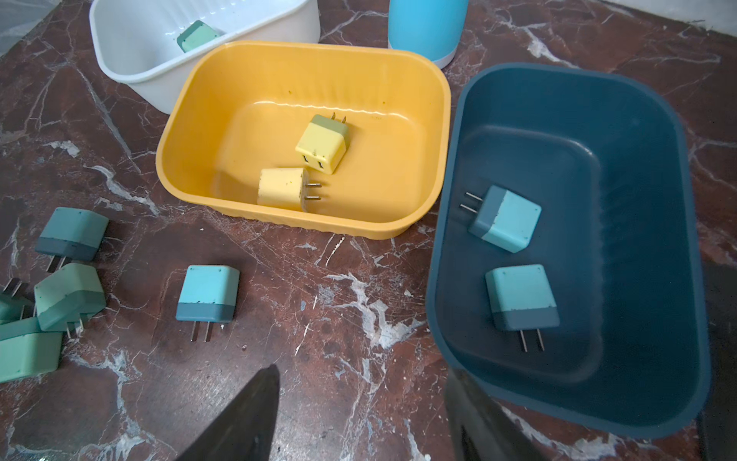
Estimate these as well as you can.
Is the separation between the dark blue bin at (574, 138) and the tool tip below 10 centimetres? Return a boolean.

false

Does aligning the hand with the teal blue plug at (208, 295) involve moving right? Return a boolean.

false

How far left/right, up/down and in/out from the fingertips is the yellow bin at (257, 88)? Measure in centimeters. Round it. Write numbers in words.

twelve centimetres to the left, then nine centimetres up, then twenty-seven centimetres forward

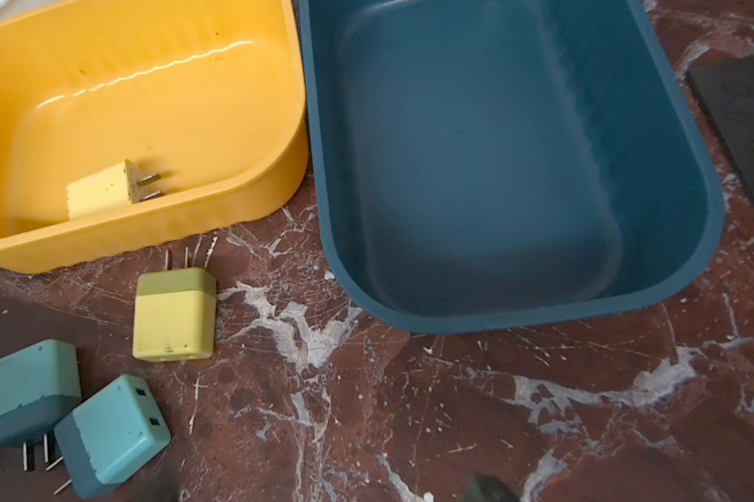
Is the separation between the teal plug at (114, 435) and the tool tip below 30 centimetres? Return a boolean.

true

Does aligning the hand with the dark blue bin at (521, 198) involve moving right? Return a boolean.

true

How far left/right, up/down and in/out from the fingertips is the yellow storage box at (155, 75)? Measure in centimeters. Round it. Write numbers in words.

twelve centimetres to the left, then three centimetres up, then thirty centimetres forward

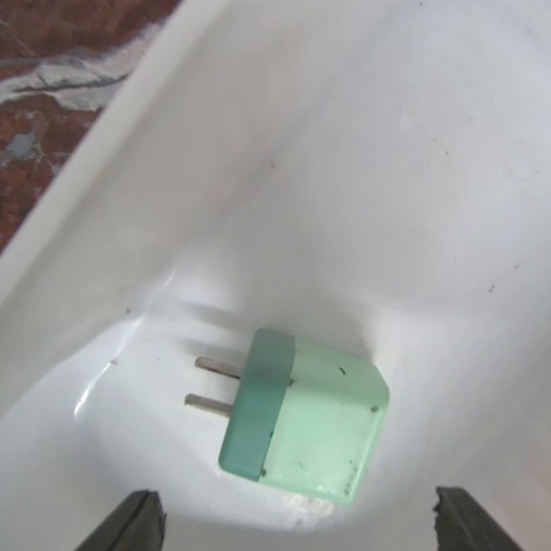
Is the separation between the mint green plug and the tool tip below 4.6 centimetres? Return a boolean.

true

